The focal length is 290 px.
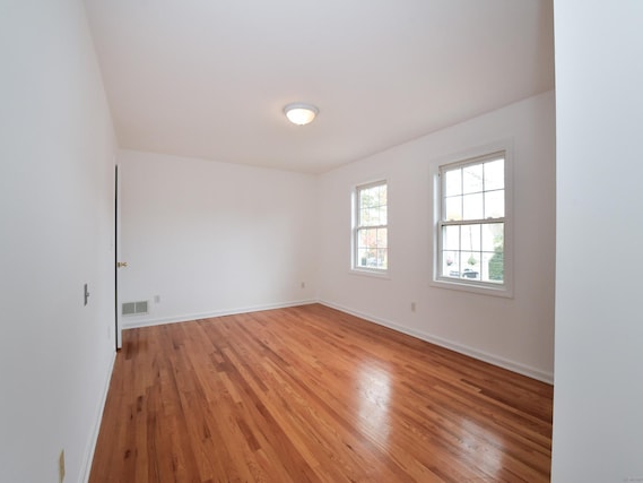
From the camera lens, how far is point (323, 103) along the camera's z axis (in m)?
2.73

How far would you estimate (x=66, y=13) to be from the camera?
50.5 inches

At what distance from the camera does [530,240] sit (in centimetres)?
268

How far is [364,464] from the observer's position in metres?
1.60

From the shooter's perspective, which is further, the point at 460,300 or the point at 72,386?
the point at 460,300

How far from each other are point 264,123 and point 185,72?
104 cm

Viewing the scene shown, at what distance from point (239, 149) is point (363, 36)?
2.70m

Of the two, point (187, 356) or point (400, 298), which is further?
point (400, 298)

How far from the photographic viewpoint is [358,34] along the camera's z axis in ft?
6.01

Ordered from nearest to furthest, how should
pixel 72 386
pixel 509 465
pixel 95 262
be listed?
pixel 72 386 → pixel 509 465 → pixel 95 262

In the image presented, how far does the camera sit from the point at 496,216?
2986 mm

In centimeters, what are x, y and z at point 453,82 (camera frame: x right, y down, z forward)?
(109, -131, 238)

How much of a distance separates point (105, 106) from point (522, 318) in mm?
4285

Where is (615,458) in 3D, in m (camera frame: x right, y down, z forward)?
(0.73, 0.54, 0.72)

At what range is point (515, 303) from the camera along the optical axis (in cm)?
277

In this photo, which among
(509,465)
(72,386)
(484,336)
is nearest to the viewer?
(72,386)

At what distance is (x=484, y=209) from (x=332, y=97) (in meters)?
1.96

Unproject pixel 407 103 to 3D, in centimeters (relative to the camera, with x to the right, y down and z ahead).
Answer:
(82, -131, 274)

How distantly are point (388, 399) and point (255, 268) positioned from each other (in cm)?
339

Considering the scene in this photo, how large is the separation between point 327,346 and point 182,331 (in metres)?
2.03

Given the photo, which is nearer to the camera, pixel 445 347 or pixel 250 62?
pixel 250 62

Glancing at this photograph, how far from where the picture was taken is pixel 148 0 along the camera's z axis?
5.19 ft

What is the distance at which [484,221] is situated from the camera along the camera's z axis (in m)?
3.07
